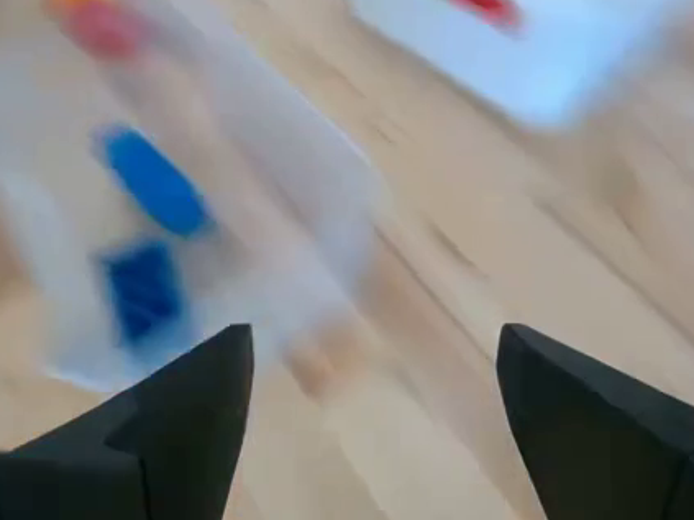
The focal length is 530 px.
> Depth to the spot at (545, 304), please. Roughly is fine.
about 0.26 m
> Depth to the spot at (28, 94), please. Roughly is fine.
about 0.36 m
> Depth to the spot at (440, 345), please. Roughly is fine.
about 0.25 m
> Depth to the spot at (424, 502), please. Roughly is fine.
about 0.22 m
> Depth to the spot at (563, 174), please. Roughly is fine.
about 0.29 m
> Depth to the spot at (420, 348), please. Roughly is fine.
about 0.25 m
